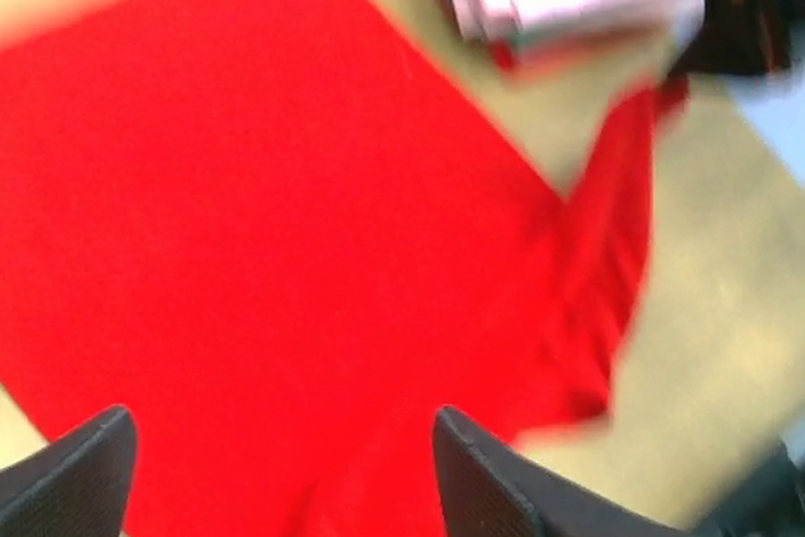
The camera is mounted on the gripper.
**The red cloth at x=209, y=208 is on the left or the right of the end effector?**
Left, no doubt.

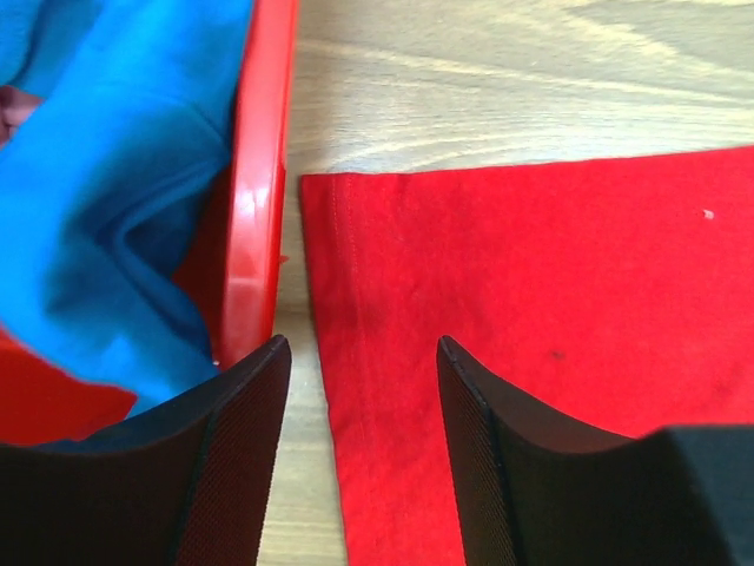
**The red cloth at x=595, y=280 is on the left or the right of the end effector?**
Right, no doubt.

